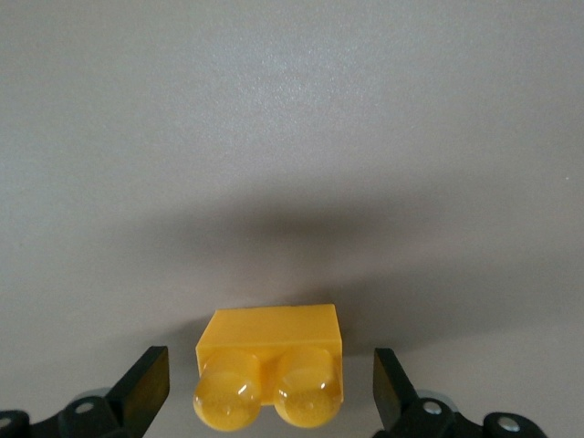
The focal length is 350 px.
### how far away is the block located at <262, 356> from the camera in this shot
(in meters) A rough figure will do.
0.15 metres

